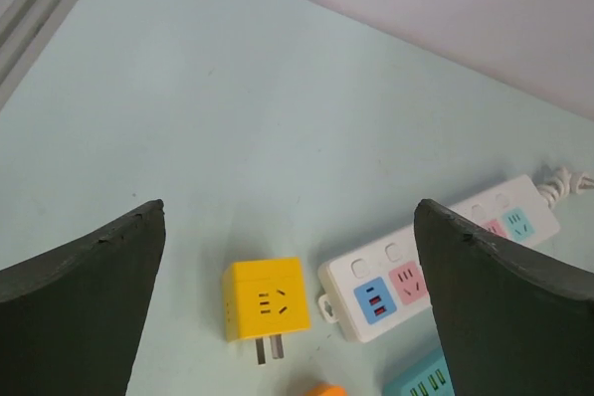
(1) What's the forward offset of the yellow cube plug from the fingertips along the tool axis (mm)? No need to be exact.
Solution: about 50 millimetres
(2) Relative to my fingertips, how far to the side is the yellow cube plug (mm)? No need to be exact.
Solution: left: 18 millimetres
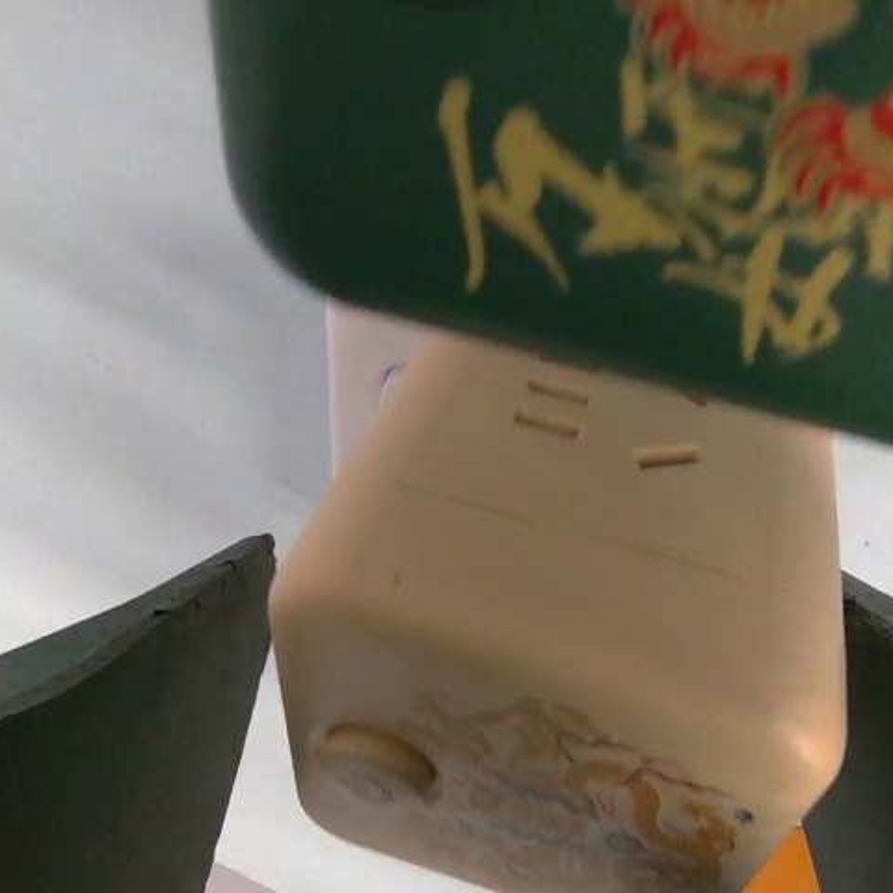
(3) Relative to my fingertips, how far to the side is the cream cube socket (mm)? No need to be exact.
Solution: right: 6 millimetres
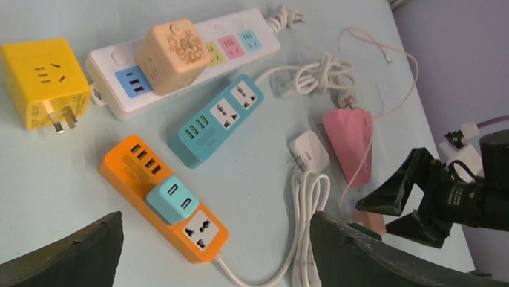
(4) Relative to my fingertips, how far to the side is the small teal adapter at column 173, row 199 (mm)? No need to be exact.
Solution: left: 40 millimetres
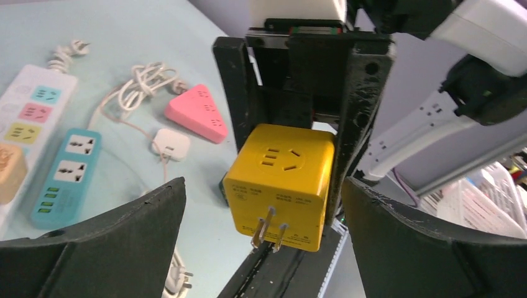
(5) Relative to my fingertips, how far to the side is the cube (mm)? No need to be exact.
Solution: right: 11 millimetres
